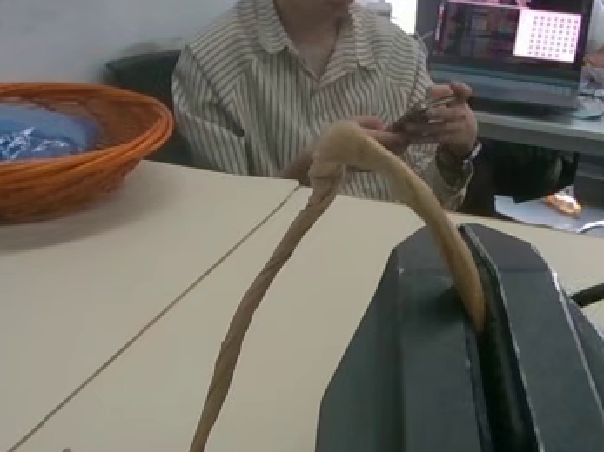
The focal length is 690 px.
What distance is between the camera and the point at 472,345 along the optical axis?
6.7cm

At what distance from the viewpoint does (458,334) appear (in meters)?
0.07

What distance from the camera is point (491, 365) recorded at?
0.07 m

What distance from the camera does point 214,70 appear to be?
981 millimetres

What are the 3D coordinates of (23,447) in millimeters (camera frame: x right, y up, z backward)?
(-148, -120, -392)

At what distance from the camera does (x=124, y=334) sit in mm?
495

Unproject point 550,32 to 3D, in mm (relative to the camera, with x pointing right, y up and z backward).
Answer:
(508, 397, -1333)

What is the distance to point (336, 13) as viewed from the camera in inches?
38.06

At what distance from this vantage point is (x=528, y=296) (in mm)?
71

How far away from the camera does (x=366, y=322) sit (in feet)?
0.25

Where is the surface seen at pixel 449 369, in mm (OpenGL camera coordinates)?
(14, -13, -63)

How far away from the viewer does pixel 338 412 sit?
0.228 ft
